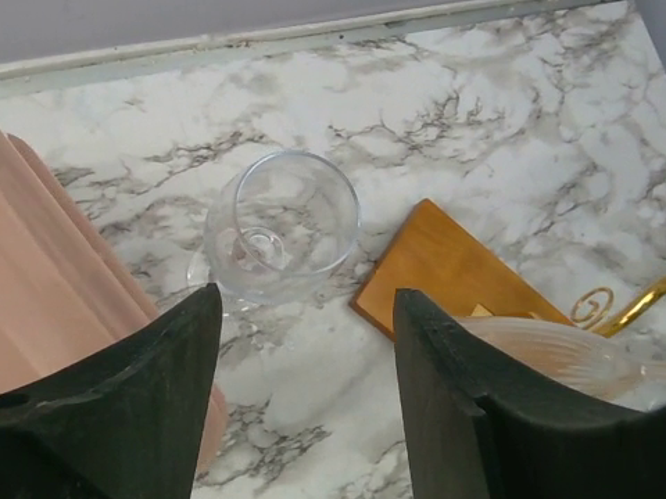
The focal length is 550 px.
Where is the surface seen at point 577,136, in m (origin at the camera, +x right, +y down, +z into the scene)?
(0.270, -0.124, 0.591)

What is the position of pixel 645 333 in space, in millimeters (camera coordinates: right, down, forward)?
(328, 88, 567)

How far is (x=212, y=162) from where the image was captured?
1.483 ft

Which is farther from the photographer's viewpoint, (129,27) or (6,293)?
(129,27)

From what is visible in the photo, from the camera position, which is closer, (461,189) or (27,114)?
(27,114)

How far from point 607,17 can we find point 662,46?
0.284 ft

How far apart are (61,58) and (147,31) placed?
0.072 m

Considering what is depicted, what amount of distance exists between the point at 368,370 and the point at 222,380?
0.121 meters

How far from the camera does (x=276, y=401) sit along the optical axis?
16.95 inches

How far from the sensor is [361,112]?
508 millimetres

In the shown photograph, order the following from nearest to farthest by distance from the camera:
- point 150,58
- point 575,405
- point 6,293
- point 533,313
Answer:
point 575,405, point 6,293, point 150,58, point 533,313

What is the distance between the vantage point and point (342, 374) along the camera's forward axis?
0.452 metres

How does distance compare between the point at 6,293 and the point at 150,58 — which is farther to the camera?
the point at 150,58

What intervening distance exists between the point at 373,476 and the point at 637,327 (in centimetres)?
32.6

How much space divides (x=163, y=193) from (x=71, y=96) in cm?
10.5

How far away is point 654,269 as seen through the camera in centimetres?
58.9

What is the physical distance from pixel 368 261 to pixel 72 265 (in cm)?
30.3

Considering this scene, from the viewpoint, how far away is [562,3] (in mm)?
631

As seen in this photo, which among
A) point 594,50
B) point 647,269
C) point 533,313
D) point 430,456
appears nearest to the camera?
point 430,456

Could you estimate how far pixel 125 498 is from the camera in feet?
0.271

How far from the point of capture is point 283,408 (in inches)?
16.97

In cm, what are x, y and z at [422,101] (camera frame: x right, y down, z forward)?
(8.9, -14.6, 53.3)

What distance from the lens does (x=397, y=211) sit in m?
0.499
